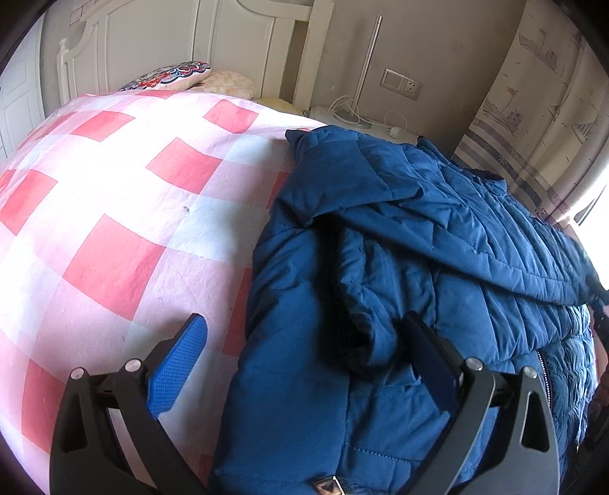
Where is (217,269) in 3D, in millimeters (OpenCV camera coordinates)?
(-53, 11, 137)

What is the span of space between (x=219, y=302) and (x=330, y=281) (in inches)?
2.47

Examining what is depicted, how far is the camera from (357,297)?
0.101m

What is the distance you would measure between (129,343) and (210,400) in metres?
0.053

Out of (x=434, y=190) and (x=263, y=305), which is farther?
(x=434, y=190)

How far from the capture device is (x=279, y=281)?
11.4 cm

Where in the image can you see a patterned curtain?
(533,114)

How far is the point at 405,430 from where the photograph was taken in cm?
7.6

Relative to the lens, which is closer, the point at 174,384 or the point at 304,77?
the point at 174,384

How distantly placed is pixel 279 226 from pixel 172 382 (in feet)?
0.323

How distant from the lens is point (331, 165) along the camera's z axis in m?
0.149

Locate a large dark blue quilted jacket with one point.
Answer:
[399, 267]

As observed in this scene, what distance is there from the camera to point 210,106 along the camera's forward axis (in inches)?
9.24

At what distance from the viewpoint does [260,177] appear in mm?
201

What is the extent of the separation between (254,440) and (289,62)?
992 millimetres

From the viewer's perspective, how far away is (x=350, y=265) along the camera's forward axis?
113 millimetres

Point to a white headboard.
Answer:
[236, 42]

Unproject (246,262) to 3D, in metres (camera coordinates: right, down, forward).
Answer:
(-0.036, 0.006, 0.145)

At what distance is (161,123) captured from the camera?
18.1 centimetres
